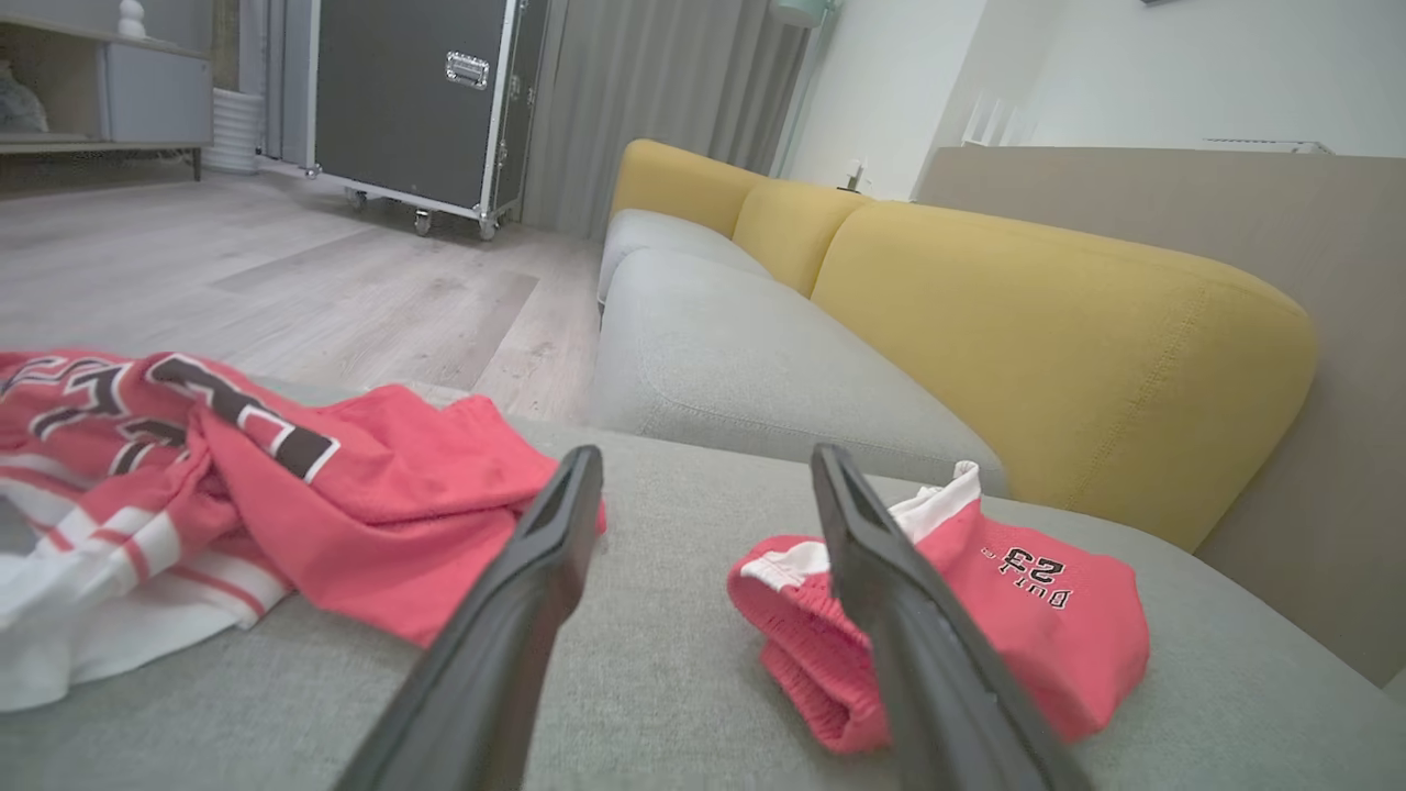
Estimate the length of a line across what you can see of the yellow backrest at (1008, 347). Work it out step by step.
Actual size ≈ 109.2 cm
Endpoints: (814, 290), (1284, 430)
Size in the image = sqrt((1284 - 814)^2 + (430 - 290)^2) = 490 px
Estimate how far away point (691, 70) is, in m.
3.197
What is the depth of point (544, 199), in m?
3.365
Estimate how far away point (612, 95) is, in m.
3.183
